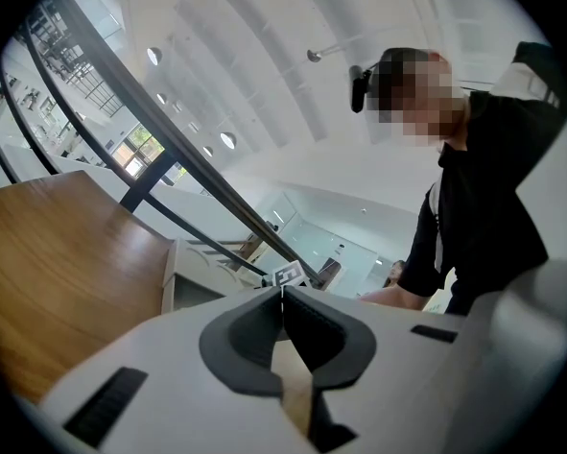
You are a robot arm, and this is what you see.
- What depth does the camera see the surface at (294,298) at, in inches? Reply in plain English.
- Approximately 3.6 in.
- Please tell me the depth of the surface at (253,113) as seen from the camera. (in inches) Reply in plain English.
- 137.9 in from the camera.
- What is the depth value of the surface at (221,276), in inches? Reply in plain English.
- Roughly 15.8 in.
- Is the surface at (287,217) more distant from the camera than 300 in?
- no
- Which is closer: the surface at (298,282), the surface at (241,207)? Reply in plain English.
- The surface at (298,282).
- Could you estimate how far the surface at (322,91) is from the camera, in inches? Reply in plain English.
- 82.6 in or so.
